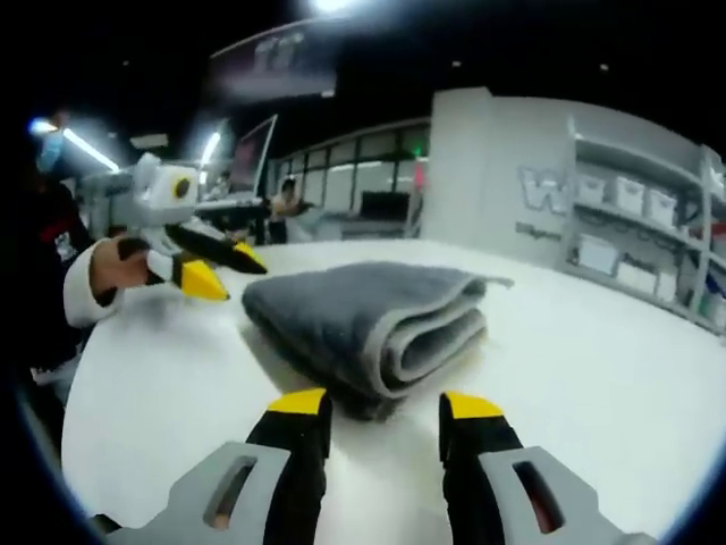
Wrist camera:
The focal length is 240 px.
Operator: If I'm looking through this camera, how far away is the spot at pixel (323, 348)? A rough figure will do. Tell me briefly.
Robot: 5 in.
Operator: distance the spot at pixel (517, 341) and the spot at pixel (323, 174)
A rough figure will do. Answer in a sentence.
Robot: The distance is about 207 in.
Operator: In this picture, how far from the camera is the spot at pixel (343, 433)? A rough figure will do. Tell me briefly.
Robot: About 5 in.
Operator: I need to know which is nearer the camera, the spot at pixel (517, 341) or the spot at pixel (323, 174). Answer in a sentence.
Robot: That would be the spot at pixel (517, 341).
Operator: Roughly how far is the spot at pixel (312, 309) from the spot at pixel (323, 348) in the actual scene? A rough figure will do. Tell me briefly.
Robot: Roughly 1 in.
